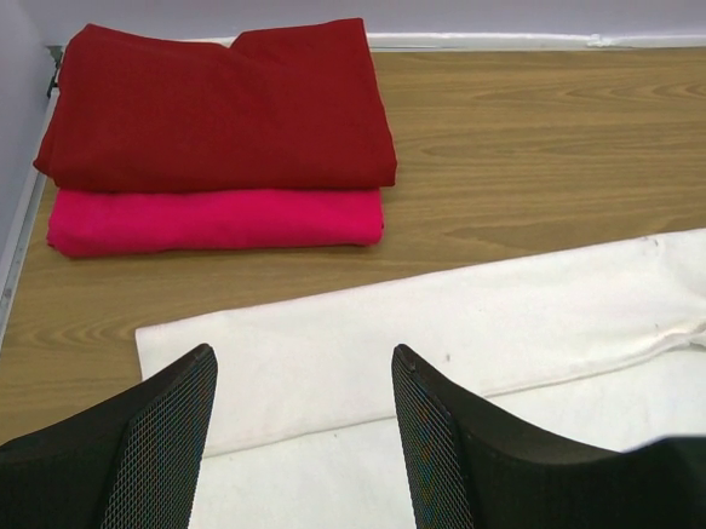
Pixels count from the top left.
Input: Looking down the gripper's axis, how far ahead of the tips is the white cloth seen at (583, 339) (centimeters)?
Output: about 12.6 cm
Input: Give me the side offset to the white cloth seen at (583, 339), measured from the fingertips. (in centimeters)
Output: right: 20.8 cm
